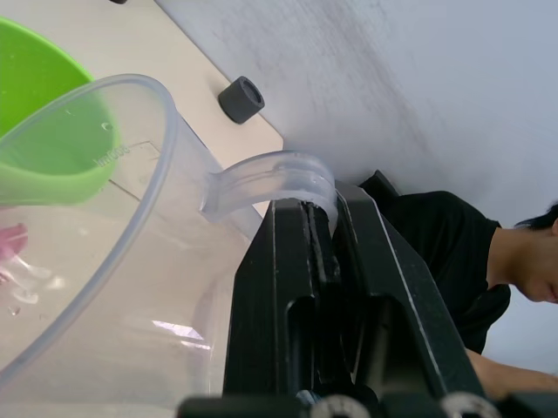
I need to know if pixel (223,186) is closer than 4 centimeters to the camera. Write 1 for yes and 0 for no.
0

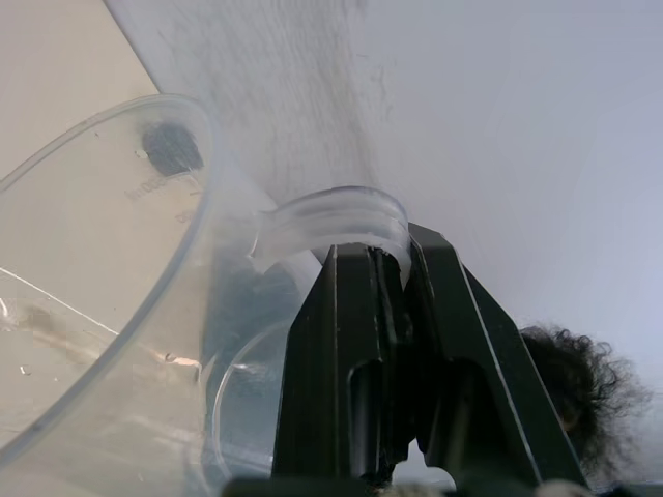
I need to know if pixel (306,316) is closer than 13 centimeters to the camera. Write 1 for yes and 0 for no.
1

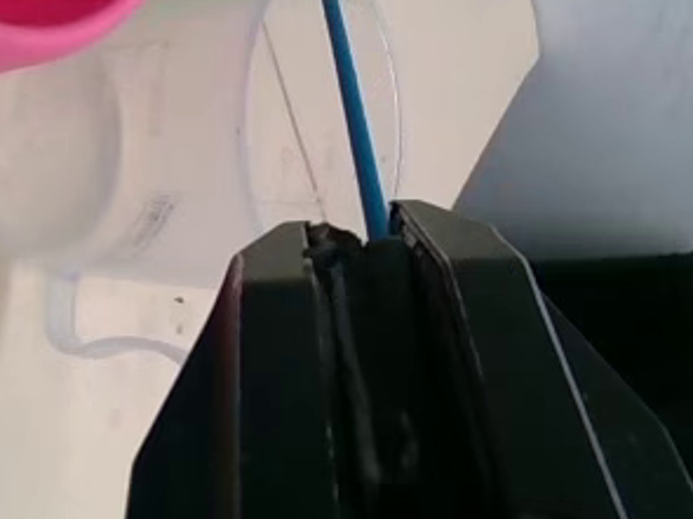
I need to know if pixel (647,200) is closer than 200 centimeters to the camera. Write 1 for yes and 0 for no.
1

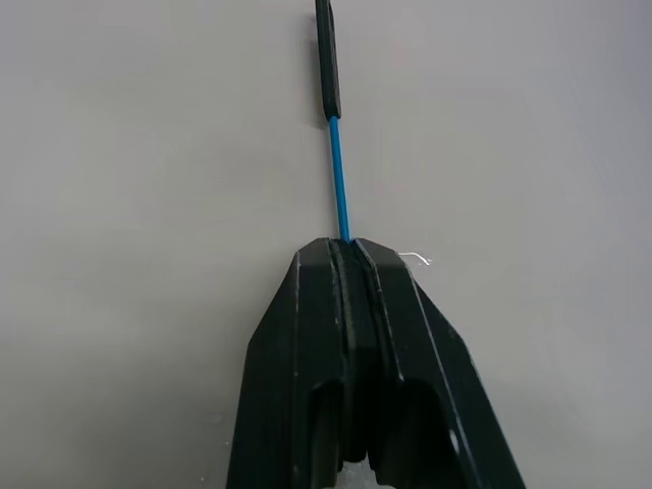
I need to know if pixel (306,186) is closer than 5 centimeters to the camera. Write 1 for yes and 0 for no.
0

